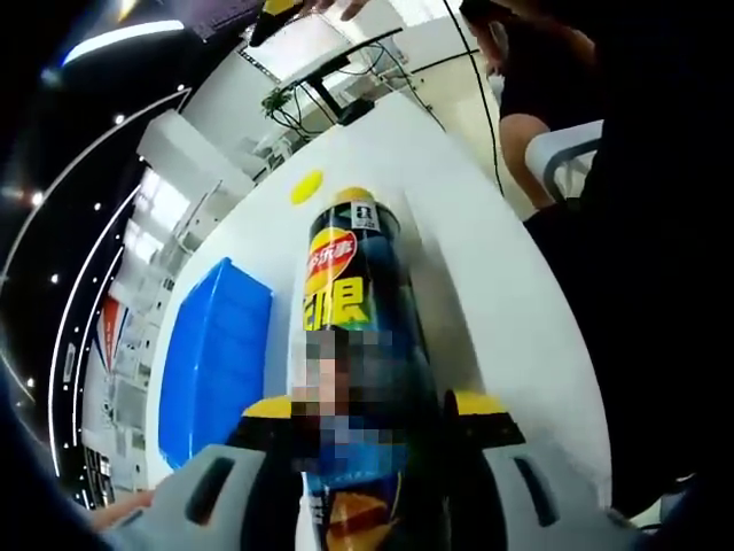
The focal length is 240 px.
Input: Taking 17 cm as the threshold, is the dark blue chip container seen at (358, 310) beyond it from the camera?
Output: No.
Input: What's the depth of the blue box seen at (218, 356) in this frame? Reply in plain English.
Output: Estimated at 17.4 cm.
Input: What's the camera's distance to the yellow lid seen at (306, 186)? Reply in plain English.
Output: 38.1 cm or so.
